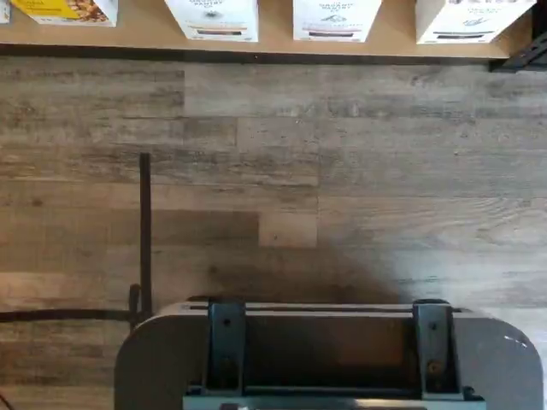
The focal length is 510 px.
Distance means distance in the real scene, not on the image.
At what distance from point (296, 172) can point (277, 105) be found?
127 millimetres

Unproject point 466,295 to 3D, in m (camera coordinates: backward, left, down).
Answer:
(-0.934, -0.334, 0.146)

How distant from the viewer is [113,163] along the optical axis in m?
0.948

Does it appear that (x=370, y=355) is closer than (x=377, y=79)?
Yes

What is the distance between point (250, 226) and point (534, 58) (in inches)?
22.12

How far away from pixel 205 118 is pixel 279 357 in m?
0.498

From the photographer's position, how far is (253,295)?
940 millimetres

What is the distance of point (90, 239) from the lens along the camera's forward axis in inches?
37.35

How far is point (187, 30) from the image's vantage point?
824mm

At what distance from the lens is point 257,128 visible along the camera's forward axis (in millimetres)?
943

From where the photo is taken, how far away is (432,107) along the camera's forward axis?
0.936 metres

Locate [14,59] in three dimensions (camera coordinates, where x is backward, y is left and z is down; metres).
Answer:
(-0.953, 0.490, -0.285)

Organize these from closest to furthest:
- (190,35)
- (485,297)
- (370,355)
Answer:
(370,355) → (190,35) → (485,297)

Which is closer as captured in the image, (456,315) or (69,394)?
(456,315)

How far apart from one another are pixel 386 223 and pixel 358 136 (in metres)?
0.167

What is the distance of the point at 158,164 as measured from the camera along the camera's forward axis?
0.946 metres

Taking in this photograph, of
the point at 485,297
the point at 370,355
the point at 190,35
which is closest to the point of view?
the point at 370,355

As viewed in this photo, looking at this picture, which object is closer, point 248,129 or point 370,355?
point 370,355

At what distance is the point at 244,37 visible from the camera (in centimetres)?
85.0

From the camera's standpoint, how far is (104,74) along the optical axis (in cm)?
95.0

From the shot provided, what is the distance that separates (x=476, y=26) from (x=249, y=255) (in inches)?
20.69

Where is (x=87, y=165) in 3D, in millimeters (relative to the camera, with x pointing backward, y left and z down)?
(-949, 354, -90)

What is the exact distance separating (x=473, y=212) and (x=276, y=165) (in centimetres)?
36.5
